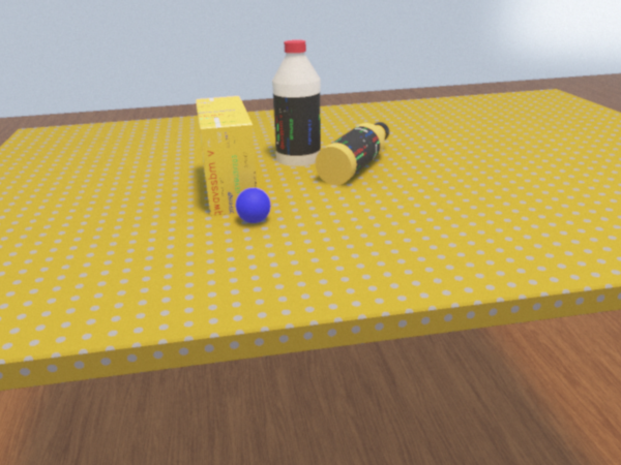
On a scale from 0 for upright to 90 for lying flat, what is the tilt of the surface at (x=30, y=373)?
0 degrees.
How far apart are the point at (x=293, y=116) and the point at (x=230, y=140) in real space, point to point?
17.1 centimetres.
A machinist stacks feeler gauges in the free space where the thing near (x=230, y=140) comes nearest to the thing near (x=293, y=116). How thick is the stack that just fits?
5.6 centimetres.
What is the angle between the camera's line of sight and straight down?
63 degrees.
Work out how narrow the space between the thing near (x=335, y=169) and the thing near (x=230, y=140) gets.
8.6 centimetres.
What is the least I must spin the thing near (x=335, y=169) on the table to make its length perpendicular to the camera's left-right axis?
28 degrees.
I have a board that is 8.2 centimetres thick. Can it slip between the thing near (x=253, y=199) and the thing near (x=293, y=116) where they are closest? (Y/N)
Y.
